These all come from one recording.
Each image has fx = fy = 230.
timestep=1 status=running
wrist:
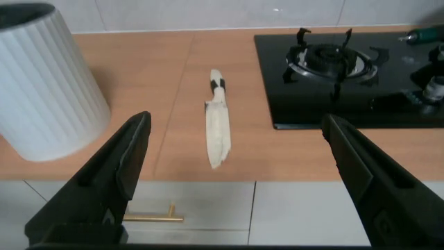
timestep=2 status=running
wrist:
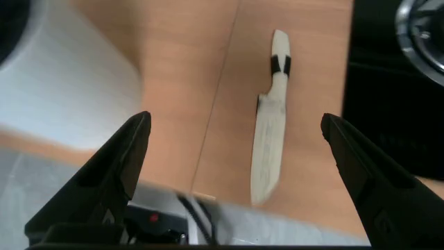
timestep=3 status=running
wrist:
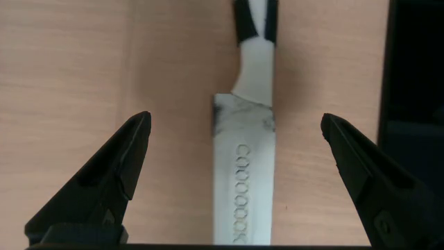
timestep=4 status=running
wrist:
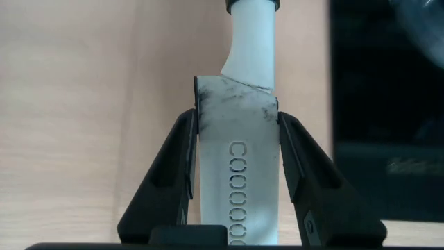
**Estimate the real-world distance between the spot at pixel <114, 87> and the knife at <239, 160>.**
approx. 18.6 cm

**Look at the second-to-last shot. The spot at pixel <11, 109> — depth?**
approx. 18.7 cm

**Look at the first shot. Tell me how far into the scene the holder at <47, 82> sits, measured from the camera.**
approx. 30.7 cm

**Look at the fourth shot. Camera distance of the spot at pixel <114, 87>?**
approx. 24.8 cm

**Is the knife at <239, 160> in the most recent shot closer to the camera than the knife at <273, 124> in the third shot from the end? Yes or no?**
yes

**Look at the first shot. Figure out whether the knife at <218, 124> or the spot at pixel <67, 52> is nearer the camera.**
the spot at pixel <67, 52>

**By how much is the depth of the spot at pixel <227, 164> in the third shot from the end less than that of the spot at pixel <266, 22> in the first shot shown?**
42.7 cm

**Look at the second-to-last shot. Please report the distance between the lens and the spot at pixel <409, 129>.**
approx. 19.4 cm

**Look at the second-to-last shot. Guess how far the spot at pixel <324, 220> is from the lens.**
approx. 20.2 cm

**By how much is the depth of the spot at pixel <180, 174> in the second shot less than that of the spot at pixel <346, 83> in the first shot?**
14.1 cm

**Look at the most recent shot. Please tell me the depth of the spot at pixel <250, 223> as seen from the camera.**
approx. 13.0 cm

